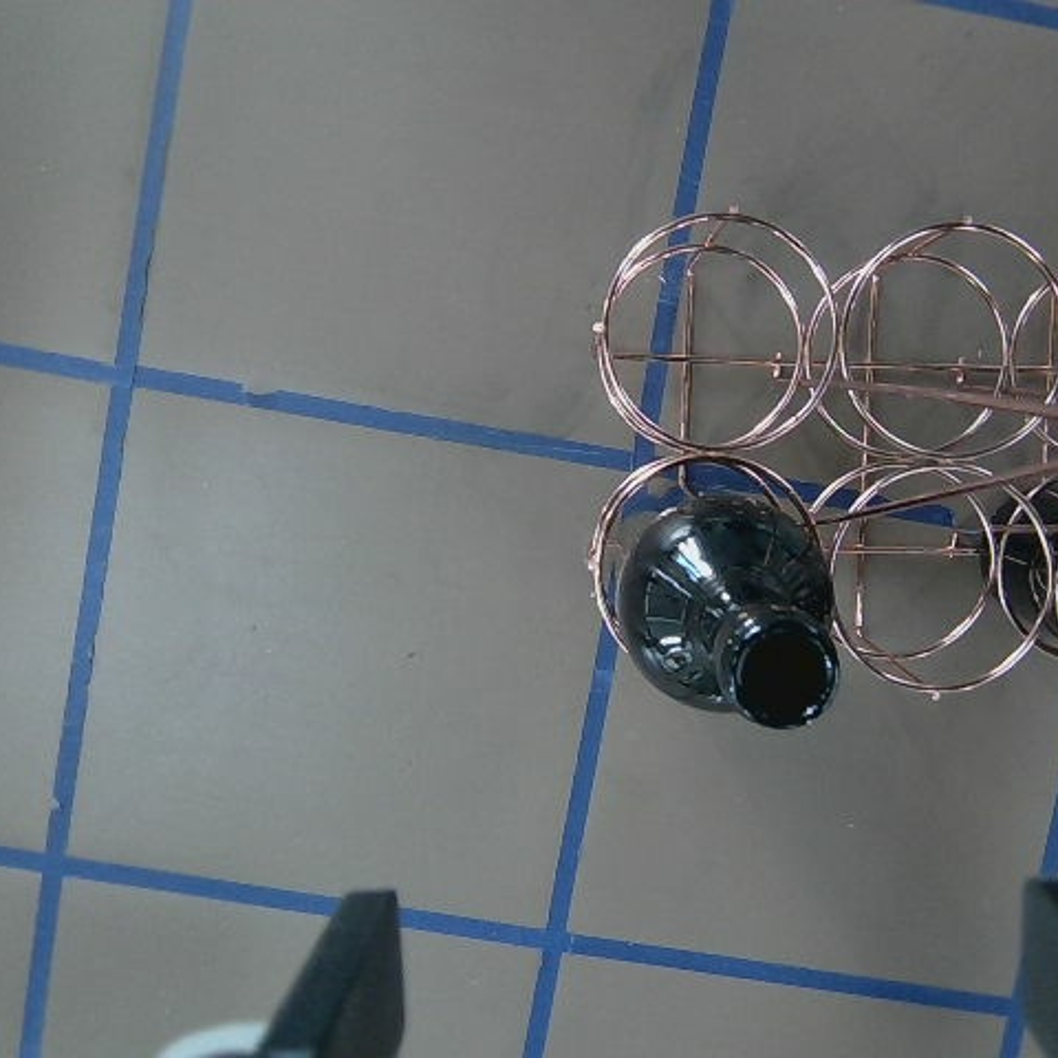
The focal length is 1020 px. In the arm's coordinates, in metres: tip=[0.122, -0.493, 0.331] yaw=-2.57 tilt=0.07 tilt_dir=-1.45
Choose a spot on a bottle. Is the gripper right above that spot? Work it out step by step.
Bottle: at (715, 552)
Spot straight below the gripper: (651, 696)
Offset right in the image: about 0.020 m
Offset up in the image: about 0.046 m
Image right, in the arm's axes = (cos(yaw), sin(yaw)) = (cos(-2.57), sin(-2.57)) = (-0.841, -0.541)
Image up, in the arm's axes = (-sin(yaw), cos(yaw)) = (0.541, -0.841)
Move = offset right * image right + offset up * image up = 0.020 * (-0.841, -0.541) + 0.046 * (0.541, -0.841) = (0.008, -0.050) m
Target = tip + move = (0.122, -0.493) + (0.008, -0.050) = (0.130, -0.543) m
Length of the move = sqrt(0.008^2 + (-0.050)^2) = 0.051 m
Lined up (within 0.02 m)? 0.051 >= 0.02, so no
